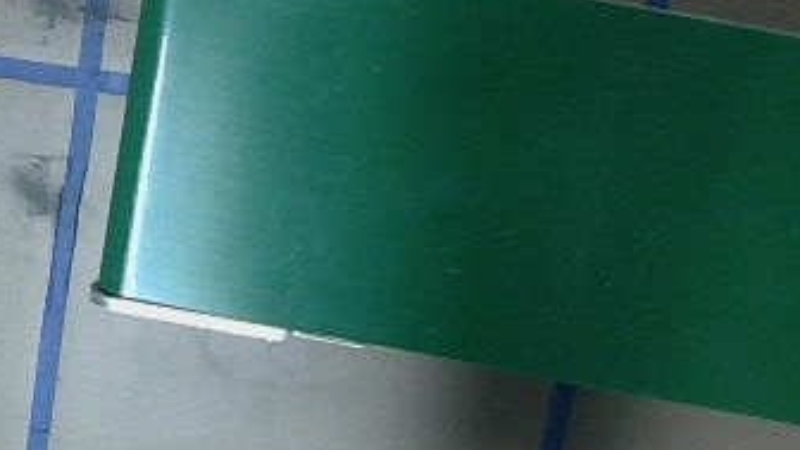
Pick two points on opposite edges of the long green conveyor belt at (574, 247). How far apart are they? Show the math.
True span ≈ 14.6 cm
Edges: (551, 378), (617, 5)
Span in the image = √((617 − 551)² + (378 − 5)²) = 379 px
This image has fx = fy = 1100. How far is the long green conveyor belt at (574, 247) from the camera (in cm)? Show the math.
Distance from the camera = focal length × true span / span in the image = 1100 × 14.6 / 379 = 42.4 cm
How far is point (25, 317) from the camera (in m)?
0.518
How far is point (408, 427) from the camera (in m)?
0.517
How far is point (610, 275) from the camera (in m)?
0.424
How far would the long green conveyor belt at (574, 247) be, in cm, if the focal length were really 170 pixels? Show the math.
Distance from the camera = focal length × true span / span in the image = 170 × 14.6 / 379 = 6.5 cm
